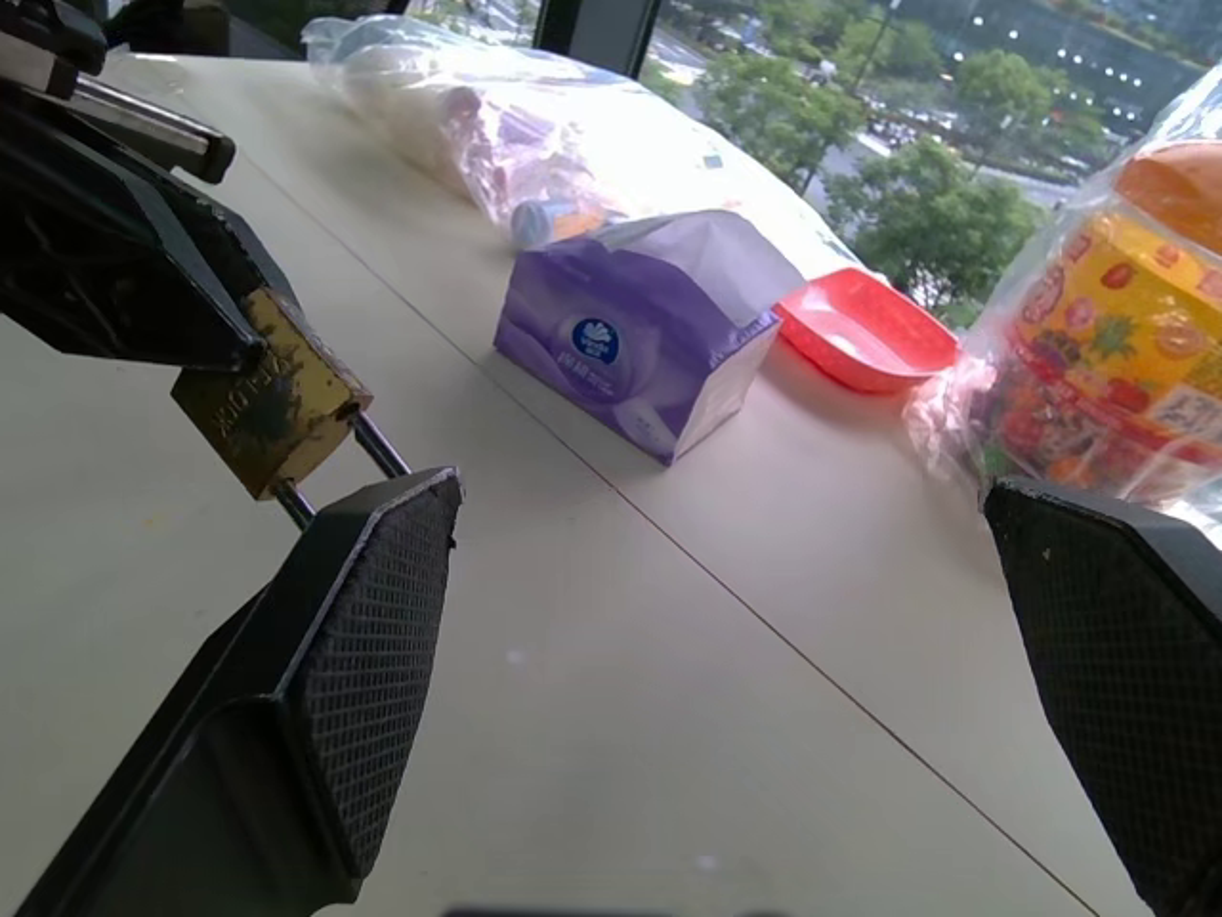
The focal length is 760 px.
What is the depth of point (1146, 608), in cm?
6.9
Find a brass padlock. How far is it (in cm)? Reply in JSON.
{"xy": [273, 419], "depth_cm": 12.8}
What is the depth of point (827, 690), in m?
0.299
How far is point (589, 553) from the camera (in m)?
0.326
